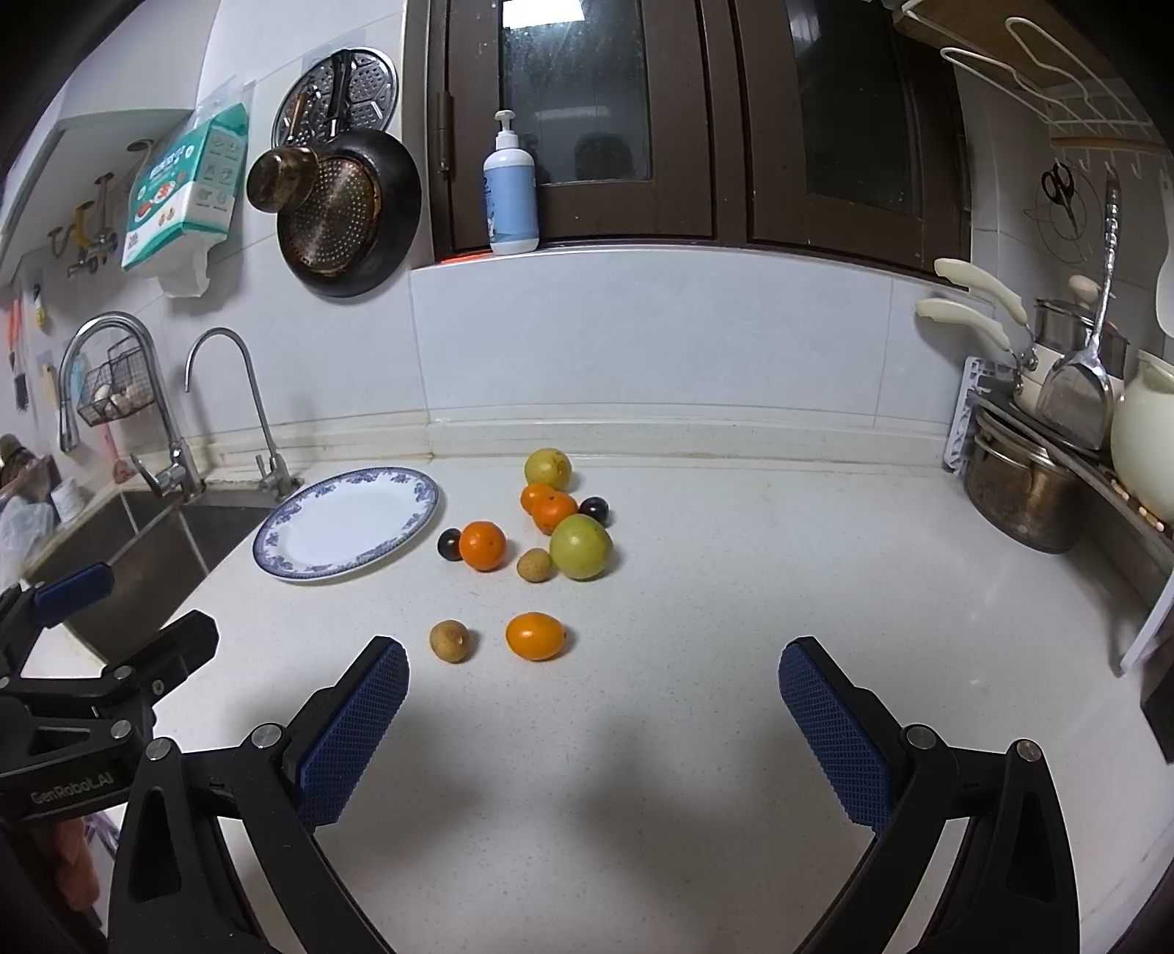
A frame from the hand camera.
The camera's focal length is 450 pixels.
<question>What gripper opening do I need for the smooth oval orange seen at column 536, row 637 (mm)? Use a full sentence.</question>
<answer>The smooth oval orange seen at column 536, row 637 is approximately 38 mm in width.</answer>
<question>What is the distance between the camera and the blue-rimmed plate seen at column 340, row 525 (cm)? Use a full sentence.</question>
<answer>From where the picture was taken, the blue-rimmed plate seen at column 340, row 525 is about 43.0 cm away.</answer>
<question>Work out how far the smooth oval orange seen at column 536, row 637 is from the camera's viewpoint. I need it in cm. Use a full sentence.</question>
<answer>Looking through the camera, the smooth oval orange seen at column 536, row 637 is about 27.1 cm away.</answer>
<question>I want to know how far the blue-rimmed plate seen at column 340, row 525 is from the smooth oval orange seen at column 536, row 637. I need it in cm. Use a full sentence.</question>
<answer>The direct distance between the blue-rimmed plate seen at column 340, row 525 and the smooth oval orange seen at column 536, row 637 works out to 29.0 cm.</answer>
